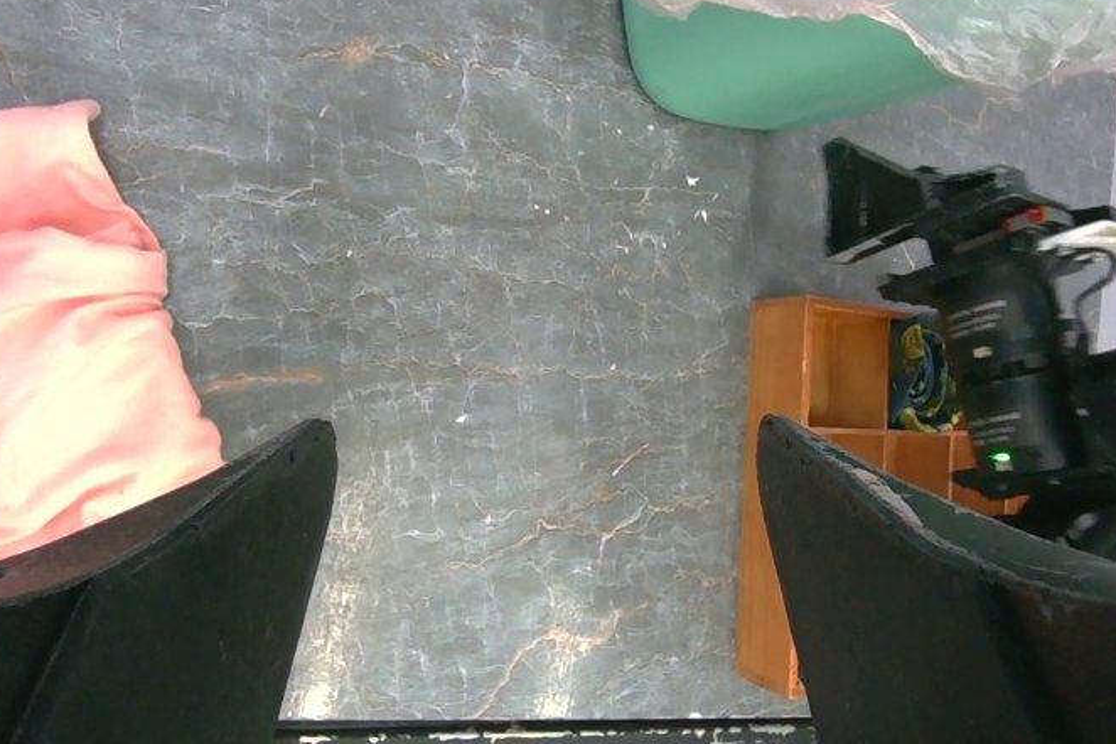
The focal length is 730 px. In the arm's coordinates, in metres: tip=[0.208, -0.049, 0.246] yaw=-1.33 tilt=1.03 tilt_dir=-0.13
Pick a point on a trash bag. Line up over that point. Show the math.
Trash bag: at (1025, 9)
Spot straight below the gripper: (296, 400)
Offset right in the picture ≈ 0.232 m
Offset up in the picture ≈ 0.155 m
Picture right, in the arm's axes = (cos(yaw), sin(yaw)) = (cos(-1.33), sin(-1.33)) = (0.238, -0.971)
Picture up, in the arm's axes = (-sin(yaw), cos(yaw)) = (0.971, 0.238)
Move = offset right * picture right + offset up * picture up = 0.232 * (0.238, -0.971) + 0.155 * (0.971, 0.238) = (0.206, -0.188) m
Target = tip + move = (0.208, -0.049) + (0.206, -0.188) = (0.414, -0.237) m
Length of the move = sqrt(0.206^2 + (-0.188)^2) = 0.279 m
Lined up before moving (within 0.02 m)? 0.279 >= 0.02, so no
